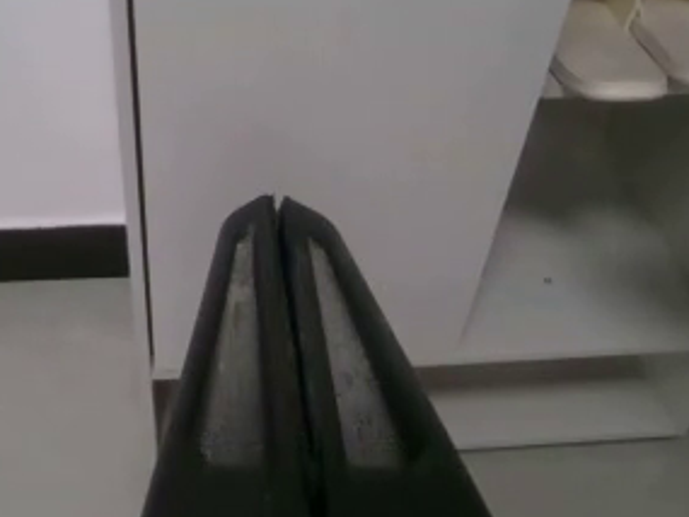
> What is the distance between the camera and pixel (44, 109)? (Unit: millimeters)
The camera is 724mm from pixel (44, 109).
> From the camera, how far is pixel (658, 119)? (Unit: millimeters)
I'd estimate 806mm.
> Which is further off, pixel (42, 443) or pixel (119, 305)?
Pixel (119, 305) is farther.
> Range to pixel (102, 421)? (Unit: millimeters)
Maybe 733mm.
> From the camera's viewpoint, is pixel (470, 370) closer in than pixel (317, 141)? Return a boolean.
false
